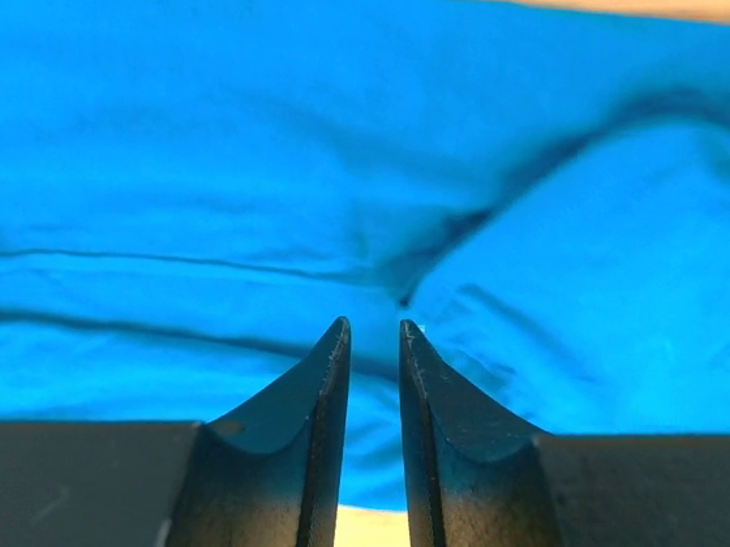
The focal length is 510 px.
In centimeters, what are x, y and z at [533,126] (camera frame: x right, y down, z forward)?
(5.7, -4.9, 16.8)

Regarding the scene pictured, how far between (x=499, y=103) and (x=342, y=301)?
93 mm

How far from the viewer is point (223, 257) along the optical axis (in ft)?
0.64

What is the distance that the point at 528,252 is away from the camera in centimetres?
18.6

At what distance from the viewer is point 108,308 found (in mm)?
206

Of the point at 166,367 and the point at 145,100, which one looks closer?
the point at 145,100

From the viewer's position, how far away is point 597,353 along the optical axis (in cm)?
20.3

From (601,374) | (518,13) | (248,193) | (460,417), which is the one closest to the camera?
(460,417)

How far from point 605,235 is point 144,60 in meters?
0.17

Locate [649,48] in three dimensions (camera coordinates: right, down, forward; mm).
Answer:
(91, -72, 157)

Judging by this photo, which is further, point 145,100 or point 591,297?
point 591,297

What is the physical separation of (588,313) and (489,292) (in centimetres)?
4.0

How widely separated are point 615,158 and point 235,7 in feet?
0.44

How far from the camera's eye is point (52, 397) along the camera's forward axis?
0.736ft

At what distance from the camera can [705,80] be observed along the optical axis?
0.16 meters

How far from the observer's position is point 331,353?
0.11m

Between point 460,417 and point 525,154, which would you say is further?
point 525,154

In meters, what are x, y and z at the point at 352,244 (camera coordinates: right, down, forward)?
(-0.005, -0.011, 0.190)

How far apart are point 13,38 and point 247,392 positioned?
0.15m

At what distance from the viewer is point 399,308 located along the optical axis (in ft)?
0.66

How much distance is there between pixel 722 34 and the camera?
0.15 meters

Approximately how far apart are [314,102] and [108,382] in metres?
0.15

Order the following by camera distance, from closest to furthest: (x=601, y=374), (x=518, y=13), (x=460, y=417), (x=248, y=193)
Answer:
(x=460, y=417) → (x=518, y=13) → (x=248, y=193) → (x=601, y=374)
